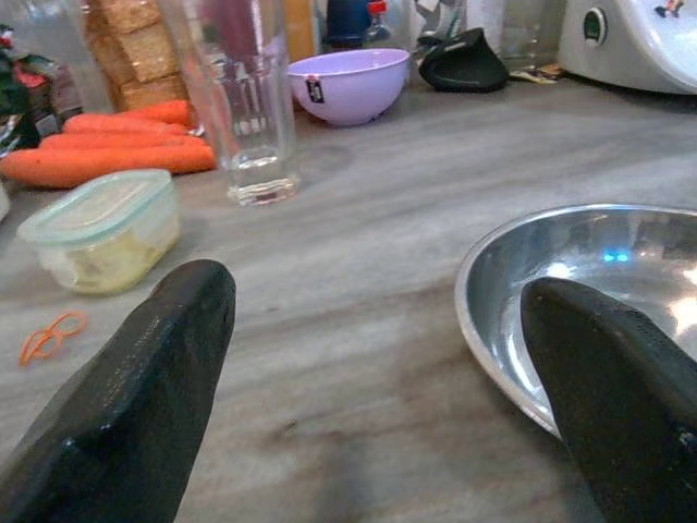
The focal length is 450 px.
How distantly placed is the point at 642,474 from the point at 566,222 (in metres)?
0.166

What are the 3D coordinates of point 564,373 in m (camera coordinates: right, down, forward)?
(0.041, 0.022, 0.085)

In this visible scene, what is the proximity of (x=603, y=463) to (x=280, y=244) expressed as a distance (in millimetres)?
240

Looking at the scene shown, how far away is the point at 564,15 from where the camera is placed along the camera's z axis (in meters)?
0.530

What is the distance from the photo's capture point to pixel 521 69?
1.929 ft

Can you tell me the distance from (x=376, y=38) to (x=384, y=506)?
1.761 ft

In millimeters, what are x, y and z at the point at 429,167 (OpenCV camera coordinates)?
(65, -79, 370)

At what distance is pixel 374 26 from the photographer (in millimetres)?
543

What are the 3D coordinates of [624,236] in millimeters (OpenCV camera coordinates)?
(128, -12, 207)

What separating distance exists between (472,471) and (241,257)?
189 millimetres

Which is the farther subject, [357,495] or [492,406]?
[492,406]

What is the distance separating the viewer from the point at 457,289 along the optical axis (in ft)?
0.599

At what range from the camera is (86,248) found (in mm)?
242

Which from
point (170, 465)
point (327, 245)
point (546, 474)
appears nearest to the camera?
point (170, 465)

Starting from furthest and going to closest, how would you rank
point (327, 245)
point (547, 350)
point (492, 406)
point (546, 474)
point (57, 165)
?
point (57, 165), point (327, 245), point (492, 406), point (546, 474), point (547, 350)

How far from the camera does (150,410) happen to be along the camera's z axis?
0.202 feet

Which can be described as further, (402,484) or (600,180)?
(600,180)

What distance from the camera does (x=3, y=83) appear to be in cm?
46.3

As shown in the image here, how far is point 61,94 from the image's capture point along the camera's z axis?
519mm

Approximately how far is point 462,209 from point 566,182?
84mm

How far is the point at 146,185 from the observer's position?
0.286 metres

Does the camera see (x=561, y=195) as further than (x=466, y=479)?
Yes

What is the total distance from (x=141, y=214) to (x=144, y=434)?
22.9 cm
